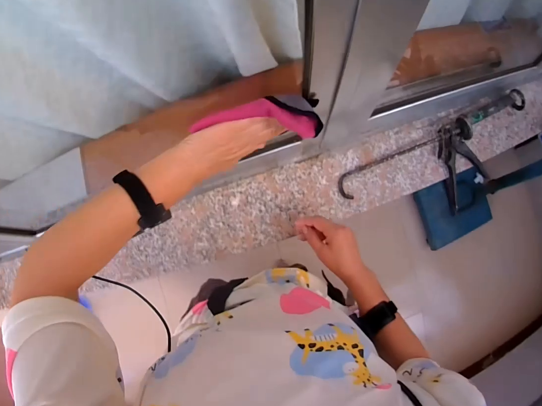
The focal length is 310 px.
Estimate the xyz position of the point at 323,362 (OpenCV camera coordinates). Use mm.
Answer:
(53, 143, 249)

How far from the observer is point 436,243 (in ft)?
4.190

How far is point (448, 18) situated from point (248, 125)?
0.621 m

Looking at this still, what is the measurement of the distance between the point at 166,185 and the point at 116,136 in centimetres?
44.3

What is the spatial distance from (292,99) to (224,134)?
87mm

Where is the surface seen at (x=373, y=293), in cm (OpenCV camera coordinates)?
(16.3, 13.7, 44.0)

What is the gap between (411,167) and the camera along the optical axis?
22.19 inches

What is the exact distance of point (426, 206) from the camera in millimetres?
1257

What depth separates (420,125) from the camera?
56.8 centimetres

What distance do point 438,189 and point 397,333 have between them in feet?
3.598

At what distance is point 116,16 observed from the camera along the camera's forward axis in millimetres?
347

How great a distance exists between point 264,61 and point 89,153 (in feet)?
1.453

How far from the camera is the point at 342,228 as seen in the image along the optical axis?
47.2 centimetres

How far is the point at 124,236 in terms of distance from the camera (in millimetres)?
287

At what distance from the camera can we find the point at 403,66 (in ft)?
1.930

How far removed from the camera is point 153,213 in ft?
1.032

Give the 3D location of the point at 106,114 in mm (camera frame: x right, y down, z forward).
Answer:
(-351, -196, 572)

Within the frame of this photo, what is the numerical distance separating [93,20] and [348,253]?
50.7cm
